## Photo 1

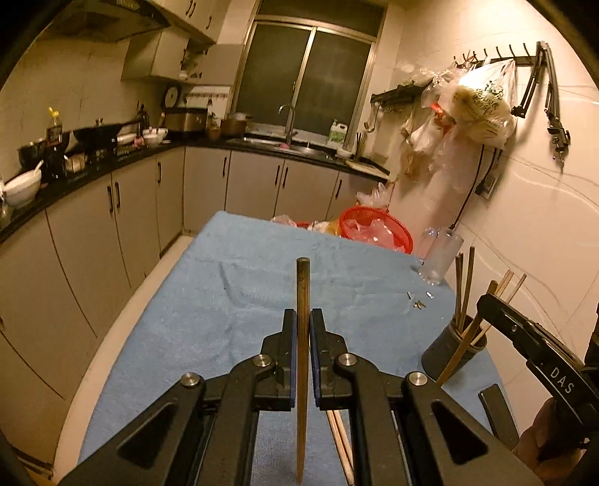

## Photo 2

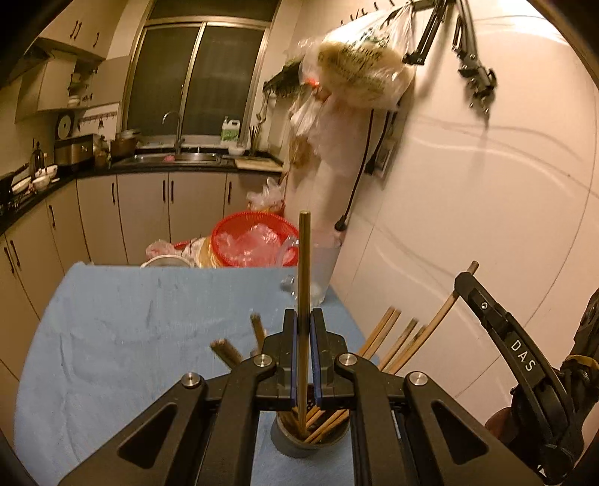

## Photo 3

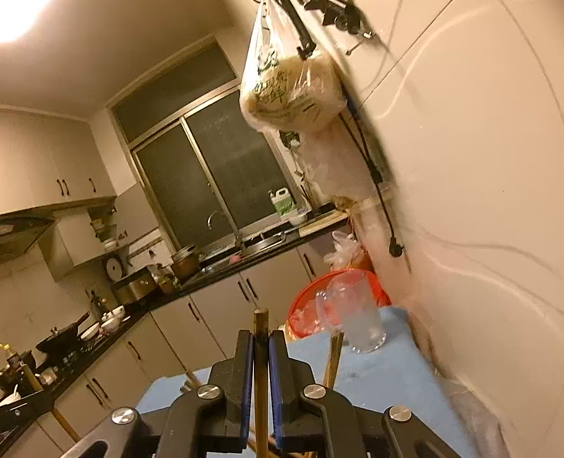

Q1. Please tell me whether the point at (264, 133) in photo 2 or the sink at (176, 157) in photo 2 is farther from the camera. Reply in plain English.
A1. It would be the point at (264, 133) in photo 2.

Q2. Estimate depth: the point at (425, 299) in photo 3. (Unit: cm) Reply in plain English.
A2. The depth is 64.6 cm.

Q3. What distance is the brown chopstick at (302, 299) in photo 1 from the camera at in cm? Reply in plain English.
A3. 11.8 cm, roughly.

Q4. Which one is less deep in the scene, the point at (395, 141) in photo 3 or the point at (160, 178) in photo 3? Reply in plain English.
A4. That would be the point at (395, 141) in photo 3.

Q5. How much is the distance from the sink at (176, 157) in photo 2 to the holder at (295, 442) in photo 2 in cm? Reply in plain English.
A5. I'd say 161.2 cm.

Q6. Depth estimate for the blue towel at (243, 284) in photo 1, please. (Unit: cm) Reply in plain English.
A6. That's 40.2 cm.

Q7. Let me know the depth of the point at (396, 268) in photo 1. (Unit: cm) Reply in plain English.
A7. Looks like 58.5 cm.

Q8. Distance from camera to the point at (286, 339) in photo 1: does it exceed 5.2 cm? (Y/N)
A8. Y

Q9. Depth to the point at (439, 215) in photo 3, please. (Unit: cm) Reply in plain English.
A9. Estimated at 41.1 cm.

